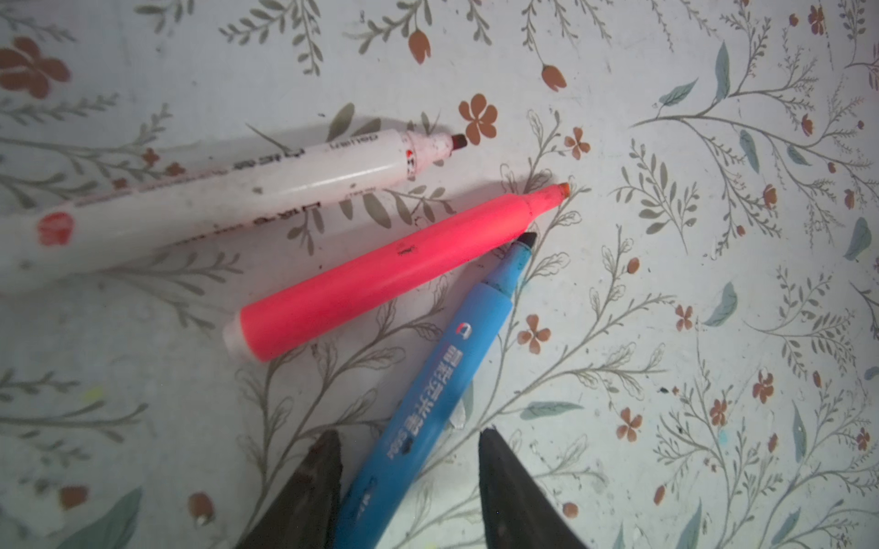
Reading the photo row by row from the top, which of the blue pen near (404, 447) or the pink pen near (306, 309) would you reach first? the pink pen
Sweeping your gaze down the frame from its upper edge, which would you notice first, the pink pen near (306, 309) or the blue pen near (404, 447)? the pink pen
